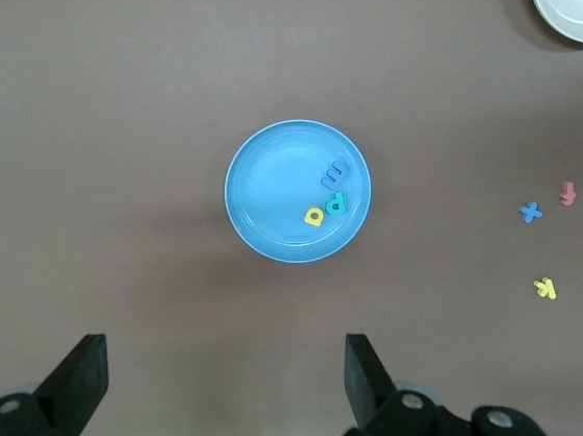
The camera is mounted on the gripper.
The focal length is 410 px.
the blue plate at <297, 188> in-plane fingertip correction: right by 71 millimetres, then up by 30 millimetres
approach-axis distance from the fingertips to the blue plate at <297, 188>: 403 millimetres
